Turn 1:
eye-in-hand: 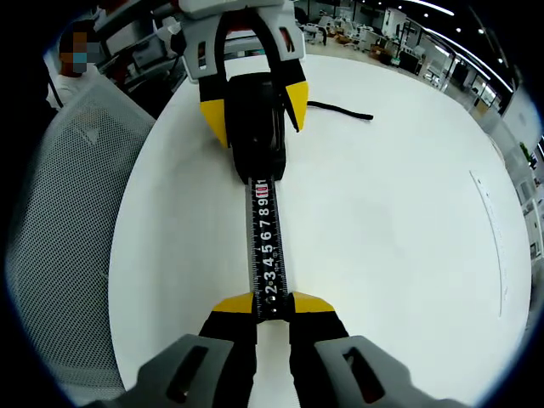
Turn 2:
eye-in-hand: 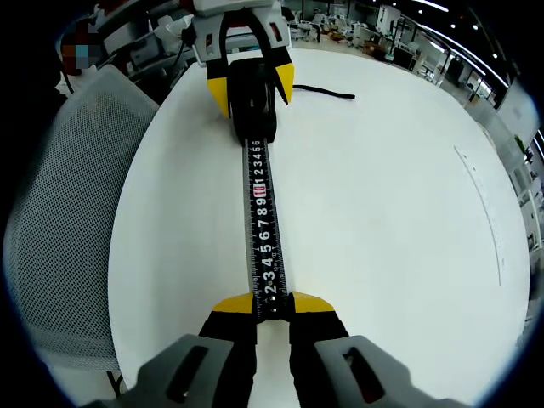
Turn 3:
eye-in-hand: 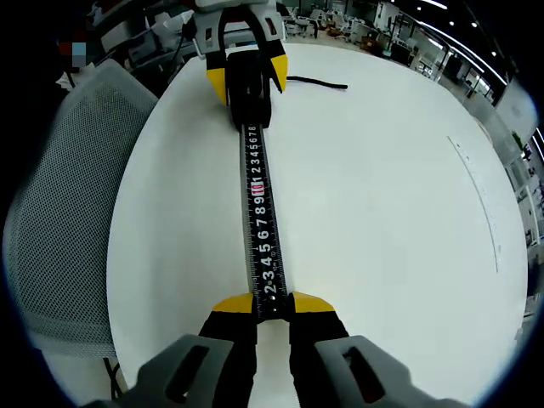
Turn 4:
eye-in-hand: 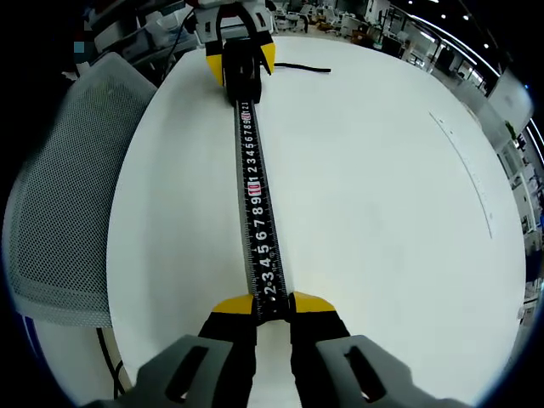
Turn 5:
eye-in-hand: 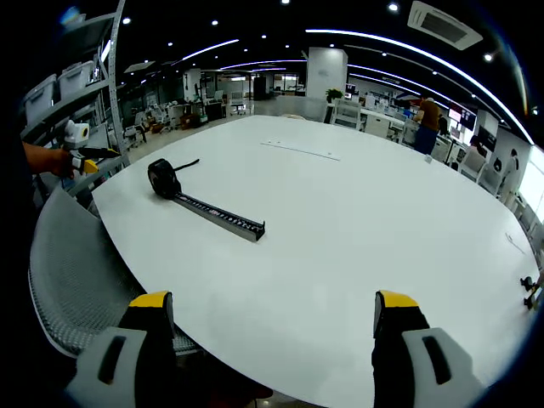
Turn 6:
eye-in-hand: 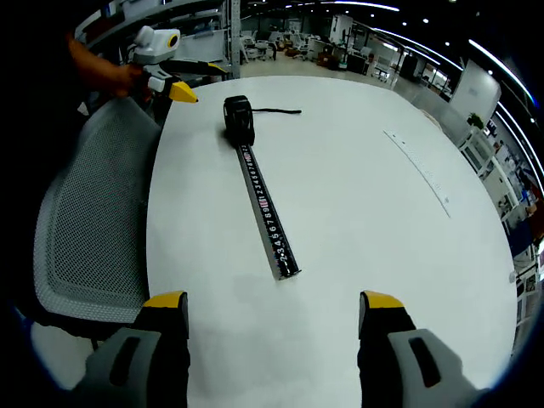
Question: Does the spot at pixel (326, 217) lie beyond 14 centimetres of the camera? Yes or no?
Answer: yes

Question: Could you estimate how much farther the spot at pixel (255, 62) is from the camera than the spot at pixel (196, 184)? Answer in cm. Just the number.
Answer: 281.2

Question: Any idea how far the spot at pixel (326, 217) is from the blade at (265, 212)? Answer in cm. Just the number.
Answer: 8.9

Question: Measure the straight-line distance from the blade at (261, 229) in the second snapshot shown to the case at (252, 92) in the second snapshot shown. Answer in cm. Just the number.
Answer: 12.4

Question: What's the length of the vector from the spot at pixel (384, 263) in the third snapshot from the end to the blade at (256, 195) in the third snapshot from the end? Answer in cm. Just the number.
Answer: 13.0

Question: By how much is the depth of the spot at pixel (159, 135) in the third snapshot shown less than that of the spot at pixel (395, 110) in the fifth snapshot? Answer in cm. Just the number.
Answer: 368.3

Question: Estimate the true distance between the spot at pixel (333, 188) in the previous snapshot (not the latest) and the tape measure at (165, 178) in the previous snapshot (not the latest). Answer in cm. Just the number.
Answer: 39.0

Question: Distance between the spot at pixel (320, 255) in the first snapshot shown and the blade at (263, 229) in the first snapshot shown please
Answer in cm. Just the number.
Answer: 5.0

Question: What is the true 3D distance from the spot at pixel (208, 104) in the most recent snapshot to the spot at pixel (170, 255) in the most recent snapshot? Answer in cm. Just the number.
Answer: 42.0

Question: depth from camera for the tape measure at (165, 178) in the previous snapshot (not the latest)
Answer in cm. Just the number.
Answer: 34.0

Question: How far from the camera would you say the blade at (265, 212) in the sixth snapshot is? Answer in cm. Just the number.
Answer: 23.8

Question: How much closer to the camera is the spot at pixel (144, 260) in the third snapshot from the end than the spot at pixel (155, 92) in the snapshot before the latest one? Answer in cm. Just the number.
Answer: 378.7

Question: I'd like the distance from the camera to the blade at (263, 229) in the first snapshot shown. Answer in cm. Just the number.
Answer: 13.5

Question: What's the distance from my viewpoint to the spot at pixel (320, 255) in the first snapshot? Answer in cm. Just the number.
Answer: 13.8

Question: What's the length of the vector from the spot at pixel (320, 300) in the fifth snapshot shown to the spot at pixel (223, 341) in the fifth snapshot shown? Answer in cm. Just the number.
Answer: 13.0

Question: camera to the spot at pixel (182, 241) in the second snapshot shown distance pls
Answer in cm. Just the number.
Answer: 14.5

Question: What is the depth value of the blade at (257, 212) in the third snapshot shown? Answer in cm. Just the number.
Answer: 14.2

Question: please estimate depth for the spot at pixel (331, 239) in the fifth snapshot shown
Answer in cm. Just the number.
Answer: 28.8

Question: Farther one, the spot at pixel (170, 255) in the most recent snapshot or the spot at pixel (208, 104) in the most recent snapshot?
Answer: spot at pixel (208, 104) in the most recent snapshot

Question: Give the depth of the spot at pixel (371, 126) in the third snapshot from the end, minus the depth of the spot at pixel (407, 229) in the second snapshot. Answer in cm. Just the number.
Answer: 5.5

